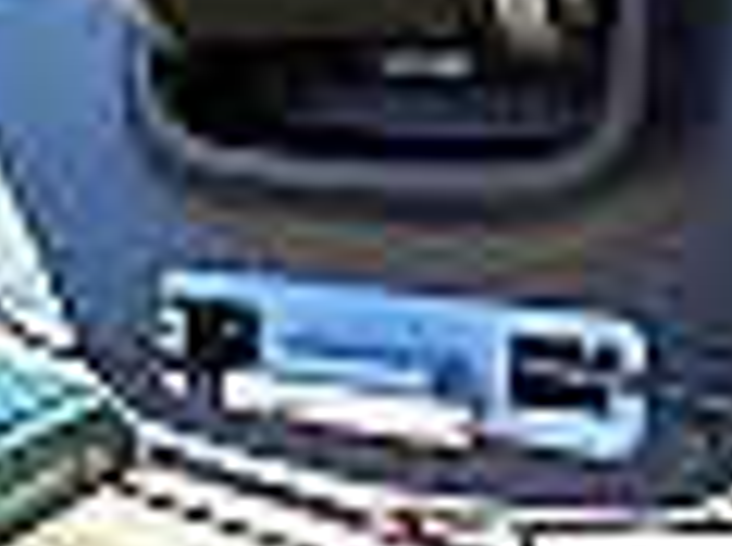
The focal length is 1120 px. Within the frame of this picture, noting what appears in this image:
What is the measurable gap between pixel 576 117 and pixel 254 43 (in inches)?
5.22

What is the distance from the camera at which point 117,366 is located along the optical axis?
1.775 feet

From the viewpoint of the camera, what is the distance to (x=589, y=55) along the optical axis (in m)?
0.38

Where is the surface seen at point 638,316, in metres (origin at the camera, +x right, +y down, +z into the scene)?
(0.099, 0.016, 0.402)

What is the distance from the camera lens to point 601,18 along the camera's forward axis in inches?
14.35

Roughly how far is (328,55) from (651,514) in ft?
0.75

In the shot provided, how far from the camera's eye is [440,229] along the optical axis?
0.43 metres

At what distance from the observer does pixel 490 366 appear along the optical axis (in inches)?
16.93

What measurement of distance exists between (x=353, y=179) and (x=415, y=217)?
0.03m

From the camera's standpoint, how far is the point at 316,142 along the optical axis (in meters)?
0.46

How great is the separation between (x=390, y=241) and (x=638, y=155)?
0.354 feet

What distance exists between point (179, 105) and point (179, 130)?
13 millimetres

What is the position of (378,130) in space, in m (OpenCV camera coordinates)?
(0.006, -0.059, 0.466)

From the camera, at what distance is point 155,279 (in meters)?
0.52

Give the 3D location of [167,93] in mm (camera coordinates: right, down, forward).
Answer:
(-83, -76, 482)

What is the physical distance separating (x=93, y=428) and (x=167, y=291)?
49.1 centimetres

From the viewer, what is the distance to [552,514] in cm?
44.0

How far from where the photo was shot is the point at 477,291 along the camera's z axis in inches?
16.96
